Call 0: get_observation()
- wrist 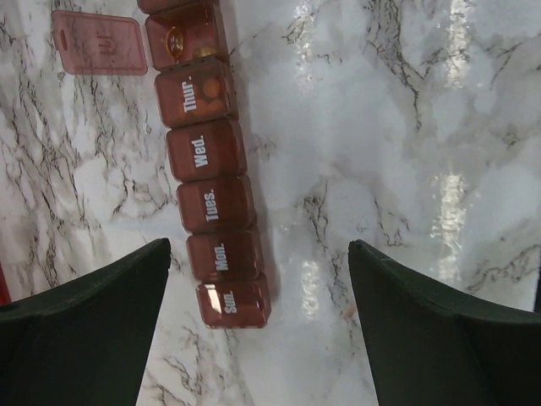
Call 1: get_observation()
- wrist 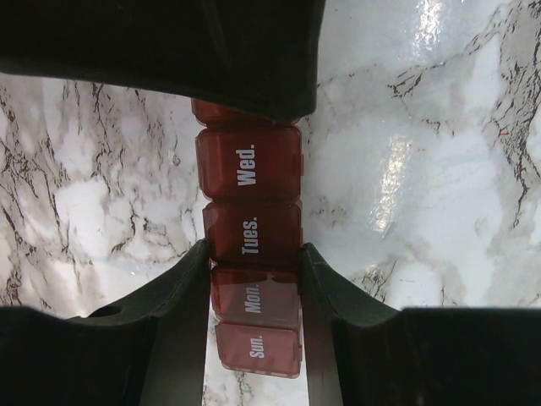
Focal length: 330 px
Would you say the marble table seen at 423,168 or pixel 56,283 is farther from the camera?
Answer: pixel 56,283
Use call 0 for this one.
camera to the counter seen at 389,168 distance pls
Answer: around 17.1 centimetres
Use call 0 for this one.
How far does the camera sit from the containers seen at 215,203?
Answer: around 17.4 centimetres
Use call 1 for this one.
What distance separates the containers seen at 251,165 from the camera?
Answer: around 12.1 centimetres
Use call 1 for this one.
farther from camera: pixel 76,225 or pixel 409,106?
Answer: pixel 76,225
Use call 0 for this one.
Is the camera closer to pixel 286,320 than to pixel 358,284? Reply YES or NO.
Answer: NO
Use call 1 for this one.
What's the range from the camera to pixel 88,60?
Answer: around 6.1 centimetres
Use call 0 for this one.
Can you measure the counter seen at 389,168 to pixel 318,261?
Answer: around 6.4 centimetres
